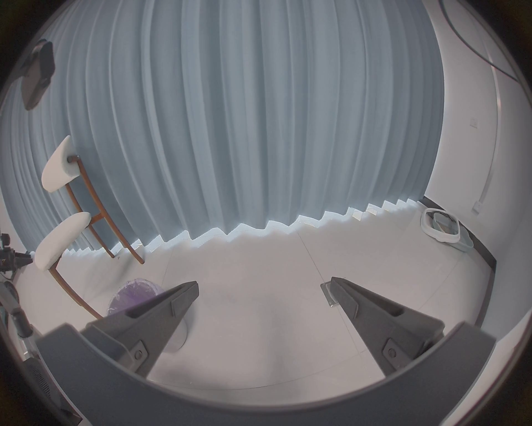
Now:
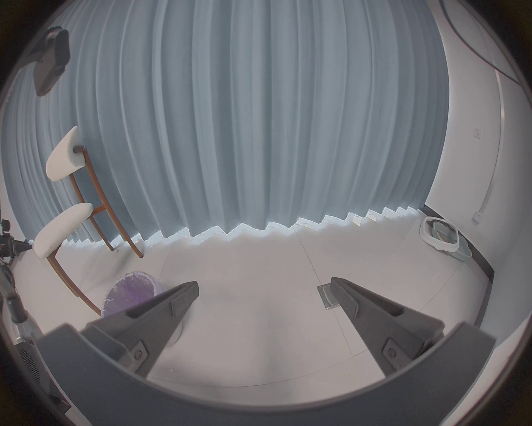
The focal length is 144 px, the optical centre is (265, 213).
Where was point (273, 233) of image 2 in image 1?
[273, 232]
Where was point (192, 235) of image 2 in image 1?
[192, 237]
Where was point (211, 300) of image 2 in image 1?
[214, 302]
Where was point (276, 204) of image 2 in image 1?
[275, 202]
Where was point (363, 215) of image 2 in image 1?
[363, 210]
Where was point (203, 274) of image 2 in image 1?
[205, 277]
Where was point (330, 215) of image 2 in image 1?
[330, 211]
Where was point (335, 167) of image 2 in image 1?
[333, 163]
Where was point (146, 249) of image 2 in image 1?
[146, 254]
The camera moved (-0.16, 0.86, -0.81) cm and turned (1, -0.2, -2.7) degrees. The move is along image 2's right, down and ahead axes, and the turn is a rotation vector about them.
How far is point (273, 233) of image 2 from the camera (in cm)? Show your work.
Same point in image 1: (273, 232)
Lens distortion: small
With the camera's turn undone = (273, 232) rotated by (-1, 0.2, 2.7) degrees = (273, 235)
Parallax in y = 235 − 233 = 2 px, too small to triangulate
Depth ≈ 82.8 cm
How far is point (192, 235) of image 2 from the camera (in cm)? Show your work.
Same point in image 1: (192, 237)
Lens distortion: too large to triangulate
Depth ≈ 82.7 cm
